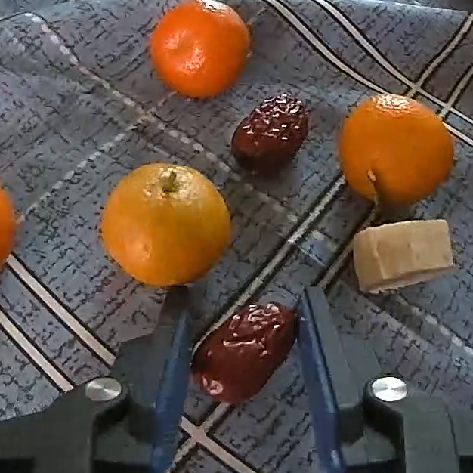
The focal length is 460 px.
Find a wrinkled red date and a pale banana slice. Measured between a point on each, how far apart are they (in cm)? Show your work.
Wrinkled red date: at (244, 350), depth ≈ 10.8 cm
Pale banana slice: at (402, 255), depth ≈ 11.8 cm
Difference in the image plane ≈ 4.8 cm
Depth difference = 11.8 - 10.8 = 1.0 cm
Distance = √(difference in the image plane² + depth difference²) = √(4.8² + 1.0²) = 4.9 cm
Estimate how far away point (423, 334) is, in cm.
13.0
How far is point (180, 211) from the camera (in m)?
0.116
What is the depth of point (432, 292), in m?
0.137
